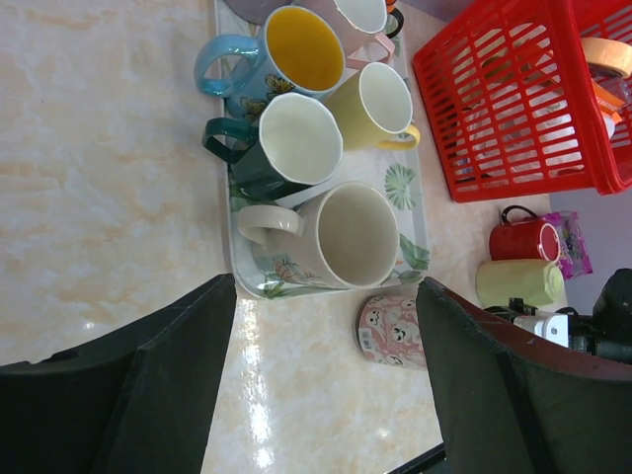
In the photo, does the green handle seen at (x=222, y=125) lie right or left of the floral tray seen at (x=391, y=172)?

left

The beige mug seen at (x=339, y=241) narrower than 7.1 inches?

Yes.

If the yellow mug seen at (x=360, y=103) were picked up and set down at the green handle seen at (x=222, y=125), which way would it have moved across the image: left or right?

left

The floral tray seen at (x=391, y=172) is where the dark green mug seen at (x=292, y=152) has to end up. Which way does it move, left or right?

right

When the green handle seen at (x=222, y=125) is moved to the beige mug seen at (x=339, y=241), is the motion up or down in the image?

down

